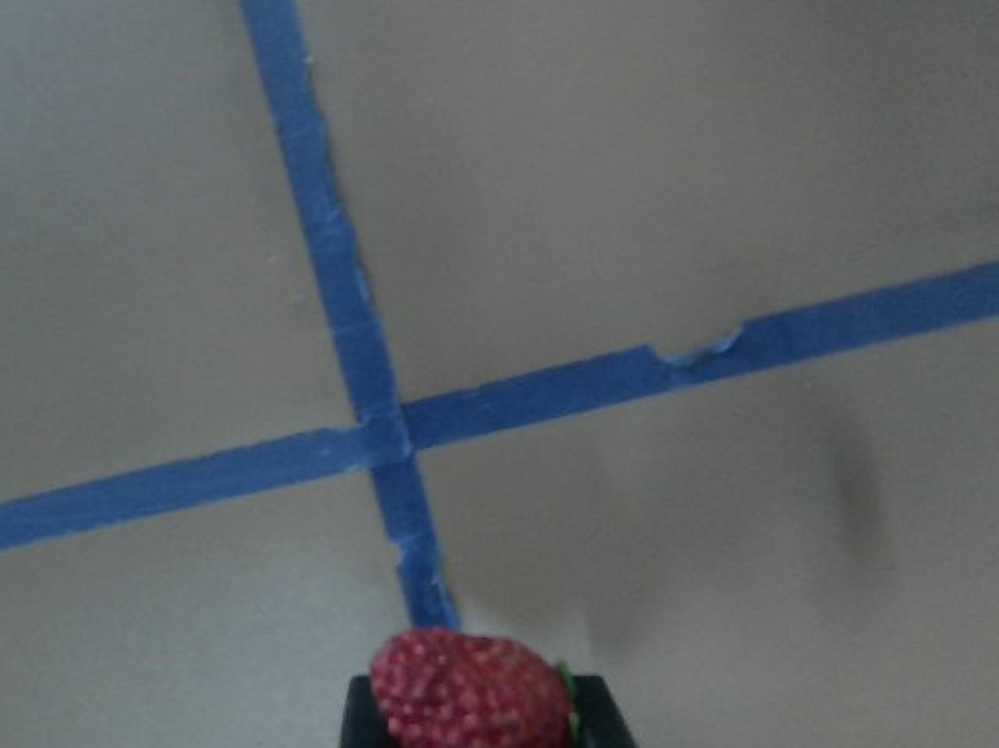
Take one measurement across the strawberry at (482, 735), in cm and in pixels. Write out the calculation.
Real size ≈ 2.9 cm
Edges: (391, 735), (570, 735)
Size in the image = 570 - 391 = 179 px
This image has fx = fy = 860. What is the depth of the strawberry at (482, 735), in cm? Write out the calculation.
Distance from the camera = focal length * real size / size in the image = 860 * 2.9 / 179 = 13.9 cm
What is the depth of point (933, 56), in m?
0.148
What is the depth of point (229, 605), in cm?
17.8
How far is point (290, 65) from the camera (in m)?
0.160
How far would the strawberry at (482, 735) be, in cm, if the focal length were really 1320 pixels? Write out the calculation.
Distance from the camera = focal length * real size / size in the image = 1320 * 2.9 / 179 = 21.4 cm
